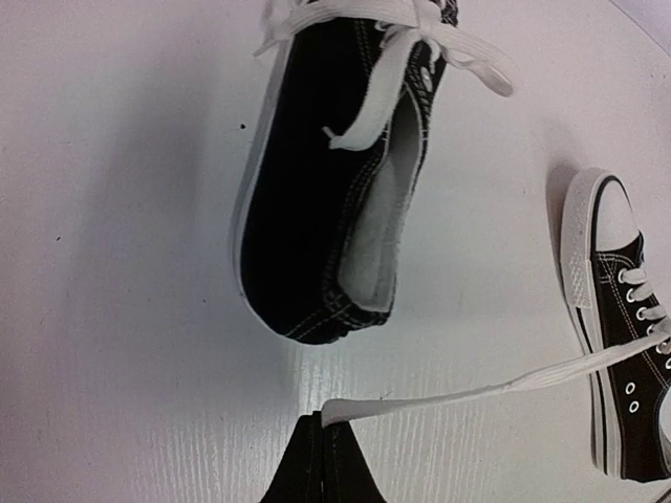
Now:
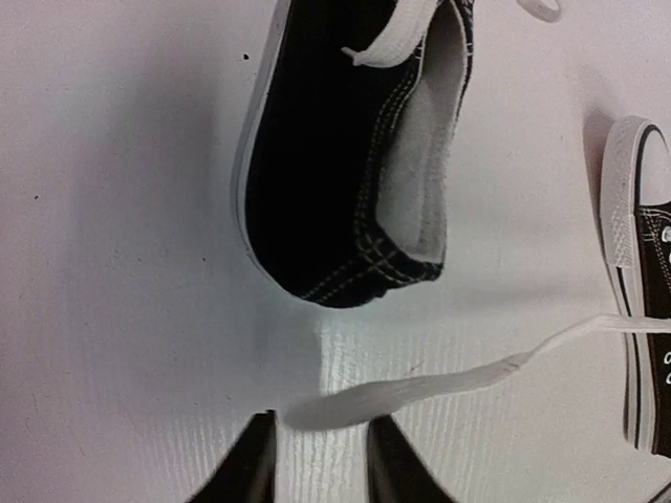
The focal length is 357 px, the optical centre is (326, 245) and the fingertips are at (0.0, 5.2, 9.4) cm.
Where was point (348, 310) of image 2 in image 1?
[320, 346]
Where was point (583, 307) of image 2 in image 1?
[545, 347]
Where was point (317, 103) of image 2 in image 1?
[299, 178]
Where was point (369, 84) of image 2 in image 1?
[343, 159]
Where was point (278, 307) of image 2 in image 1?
[265, 342]
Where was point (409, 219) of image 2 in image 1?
[367, 277]
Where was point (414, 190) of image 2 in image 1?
[373, 253]
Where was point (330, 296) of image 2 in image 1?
[305, 335]
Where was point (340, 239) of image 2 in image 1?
[311, 293]
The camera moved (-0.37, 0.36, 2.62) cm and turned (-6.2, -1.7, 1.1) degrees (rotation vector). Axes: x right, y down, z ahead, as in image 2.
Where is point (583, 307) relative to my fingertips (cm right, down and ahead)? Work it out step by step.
Same point in image 1: (545, 347)
Lens distortion: too large to triangulate
Depth by eye ≈ 17.0 cm
Right of the camera ≈ 15.0 cm
Down from the camera ≈ 3.6 cm
From the fingertips = (right, down, depth) − fingertips = (15.0, 3.6, 17.0) − (0.0, 5.2, 9.4) = (15.0, -1.6, 7.6) cm
Between the fingers? no
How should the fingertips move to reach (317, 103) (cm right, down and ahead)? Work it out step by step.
Same point in image 1: (299, 178)
Lens distortion: too large to triangulate
Depth by eye ≈ 10.0 cm
Right of the camera ≈ -0.3 cm
Down from the camera ≈ -4.2 cm
From the fingertips = (right, down, depth) − fingertips = (-0.3, -4.2, 10.0) − (0.0, 5.2, 9.4) = (-0.3, -9.4, 0.6) cm
Between the fingers? no
